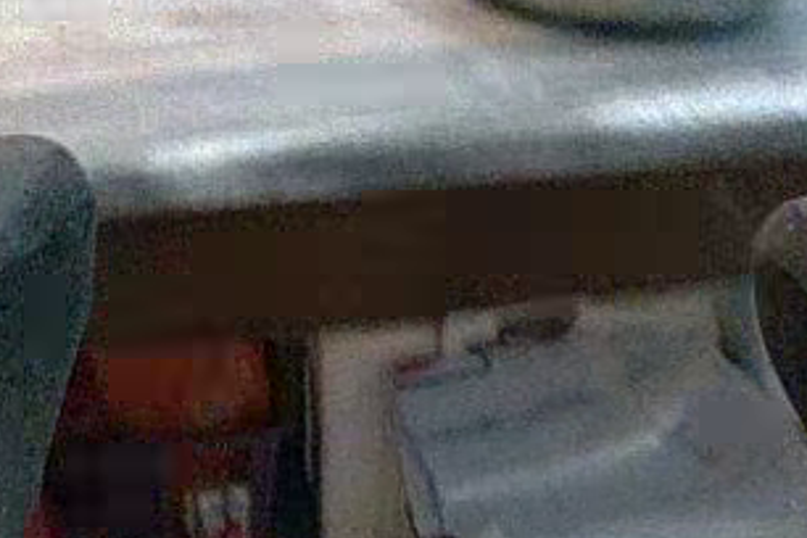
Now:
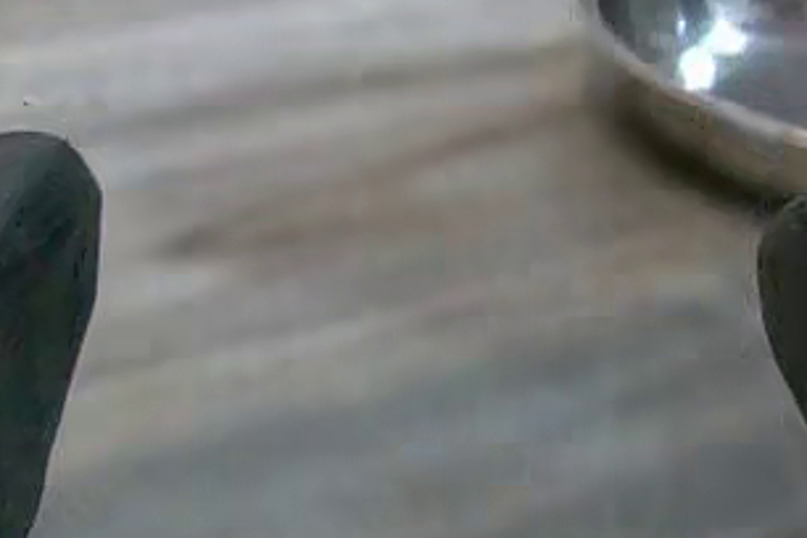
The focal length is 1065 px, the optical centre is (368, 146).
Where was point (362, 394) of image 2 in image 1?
[253, 71]
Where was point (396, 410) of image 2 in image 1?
[268, 76]
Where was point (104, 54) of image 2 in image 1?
out of view
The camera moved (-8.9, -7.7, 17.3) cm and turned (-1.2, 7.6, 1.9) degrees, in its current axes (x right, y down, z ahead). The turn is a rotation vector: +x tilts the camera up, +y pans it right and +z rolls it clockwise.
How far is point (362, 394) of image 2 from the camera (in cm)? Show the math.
Same point in image 1: (253, 71)
Lens distortion: small
With the camera's turn undone = (253, 71) rotated by (1.2, -7.6, -1.9) degrees = (104, 53)
Parallax in y = 53 - 394 = -341 px
Pixels from centre = 53 - 146 = -93 px
Depth = (focal length · move down - pixels from centre · move ahead) / parallax = (1065 · (-7.7) - (-93) · 17.3) / (-341) = (-8200.5 - (-1608.9)) / (-341) = -6591.6 / (-341) = 19.3 cm
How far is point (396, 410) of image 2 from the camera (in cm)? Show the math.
Same point in image 1: (268, 76)
Lens distortion: small
With the camera's turn undone = (268, 76) rotated by (1.2, -7.6, -1.9) degrees = (120, 58)
Parallax in y = 58 - 410 = -352 px
Pixels from centre = 58 - 146 = -88 px
Depth = (focal length · move down - pixels from centre · move ahead) / parallax = (1065 · (-7.7) - (-88) · 17.3) / (-352) = (-8200.5 - (-1522.4)) / (-352) = -6678.1 / (-352) = 19.0 cm
